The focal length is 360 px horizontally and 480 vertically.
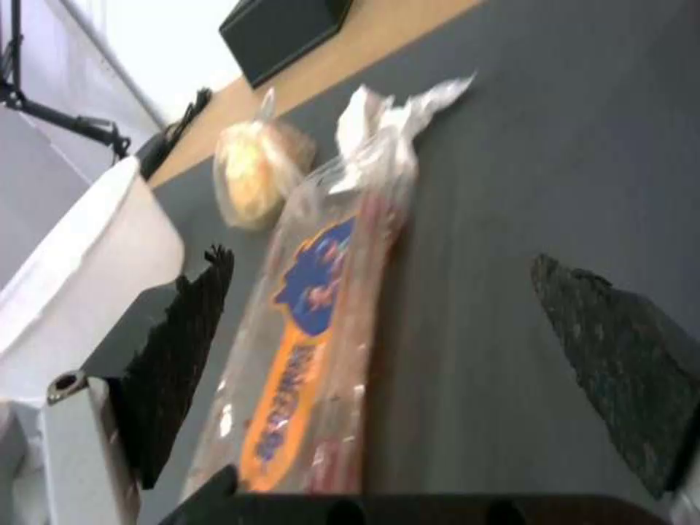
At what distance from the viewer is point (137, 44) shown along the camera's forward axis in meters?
0.848

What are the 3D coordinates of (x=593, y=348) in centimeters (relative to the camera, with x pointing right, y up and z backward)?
(6.3, -1.7, -9.1)

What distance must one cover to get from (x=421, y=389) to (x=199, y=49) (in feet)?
2.756

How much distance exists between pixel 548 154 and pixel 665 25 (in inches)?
3.82

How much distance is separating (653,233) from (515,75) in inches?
5.78

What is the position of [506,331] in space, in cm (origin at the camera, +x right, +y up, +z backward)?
(7.7, -2.5, -17.3)

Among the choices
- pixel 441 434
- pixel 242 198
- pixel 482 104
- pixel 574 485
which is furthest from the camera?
pixel 242 198

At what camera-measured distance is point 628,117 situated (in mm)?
196

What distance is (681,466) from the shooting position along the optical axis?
2.80 inches

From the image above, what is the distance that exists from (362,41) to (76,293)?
39.4cm

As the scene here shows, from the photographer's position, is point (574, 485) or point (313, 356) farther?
point (313, 356)

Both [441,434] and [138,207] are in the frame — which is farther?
[138,207]

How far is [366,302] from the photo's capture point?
192mm

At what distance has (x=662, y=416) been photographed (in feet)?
0.239

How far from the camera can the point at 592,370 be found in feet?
0.301

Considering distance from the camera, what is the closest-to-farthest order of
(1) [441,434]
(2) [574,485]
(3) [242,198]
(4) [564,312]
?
(4) [564,312] → (2) [574,485] → (1) [441,434] → (3) [242,198]

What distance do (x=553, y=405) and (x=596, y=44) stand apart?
0.201m

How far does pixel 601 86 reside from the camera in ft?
0.718

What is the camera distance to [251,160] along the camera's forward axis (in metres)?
0.333

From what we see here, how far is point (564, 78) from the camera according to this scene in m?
0.239

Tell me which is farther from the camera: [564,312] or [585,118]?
[585,118]

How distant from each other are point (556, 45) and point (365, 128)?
0.489 ft

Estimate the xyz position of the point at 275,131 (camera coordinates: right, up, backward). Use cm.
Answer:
(-6.6, 8.9, -32.4)
